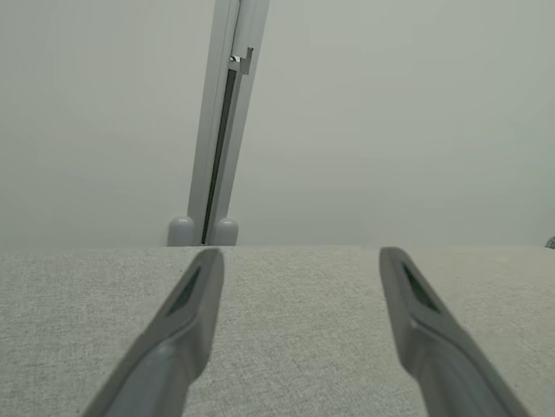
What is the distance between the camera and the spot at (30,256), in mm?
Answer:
Somewhere near 262 mm.
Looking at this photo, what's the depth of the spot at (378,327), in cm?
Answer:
That's 24.5 cm.
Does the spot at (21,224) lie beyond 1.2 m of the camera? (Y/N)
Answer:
N
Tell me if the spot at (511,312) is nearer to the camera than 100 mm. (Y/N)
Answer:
N
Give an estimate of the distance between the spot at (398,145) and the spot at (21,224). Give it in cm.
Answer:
I'd say 60.3 cm.
